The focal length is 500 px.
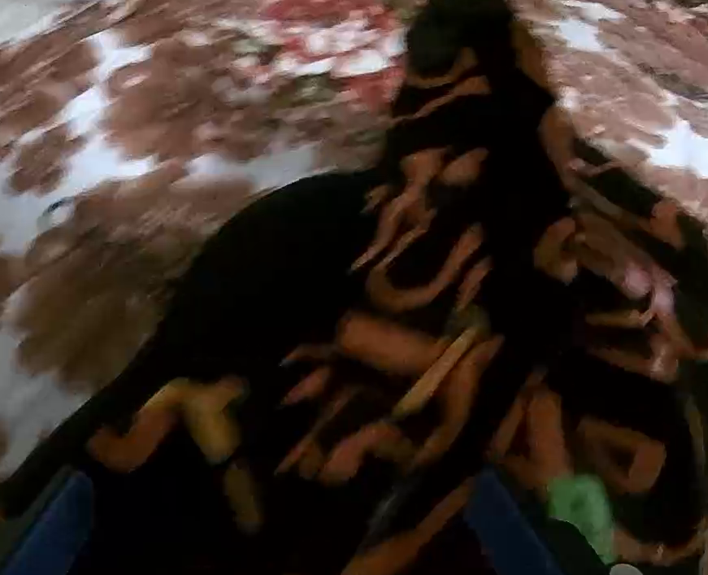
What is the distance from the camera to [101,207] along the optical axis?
1.197ft

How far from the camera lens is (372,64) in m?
0.481

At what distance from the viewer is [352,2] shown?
1.757 feet

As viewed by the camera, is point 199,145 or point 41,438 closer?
point 41,438

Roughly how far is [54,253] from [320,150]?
0.233 meters

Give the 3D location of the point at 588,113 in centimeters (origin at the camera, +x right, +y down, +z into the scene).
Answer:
(23.9, -17.7, 44.3)

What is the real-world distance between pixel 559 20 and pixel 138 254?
23.84 inches

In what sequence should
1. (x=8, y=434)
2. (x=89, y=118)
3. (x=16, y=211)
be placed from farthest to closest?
1. (x=89, y=118)
2. (x=16, y=211)
3. (x=8, y=434)

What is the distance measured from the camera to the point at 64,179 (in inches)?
14.67

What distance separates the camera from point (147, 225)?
35.7 centimetres

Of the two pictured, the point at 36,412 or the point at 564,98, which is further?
the point at 564,98

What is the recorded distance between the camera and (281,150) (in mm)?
405

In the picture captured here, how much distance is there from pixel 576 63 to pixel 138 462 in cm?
58.3

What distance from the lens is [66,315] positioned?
1.014ft

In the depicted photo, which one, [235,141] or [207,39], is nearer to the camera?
[235,141]

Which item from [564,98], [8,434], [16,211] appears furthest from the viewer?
[564,98]

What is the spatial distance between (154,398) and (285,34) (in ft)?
1.419

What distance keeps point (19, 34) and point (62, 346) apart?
0.391 metres

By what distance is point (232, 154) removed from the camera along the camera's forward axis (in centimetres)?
40.0

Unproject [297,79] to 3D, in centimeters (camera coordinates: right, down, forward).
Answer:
(-5.0, -20.7, 46.3)

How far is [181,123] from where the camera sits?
41.2 centimetres

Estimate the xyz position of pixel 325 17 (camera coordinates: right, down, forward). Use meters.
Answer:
(-0.022, -0.311, 0.514)
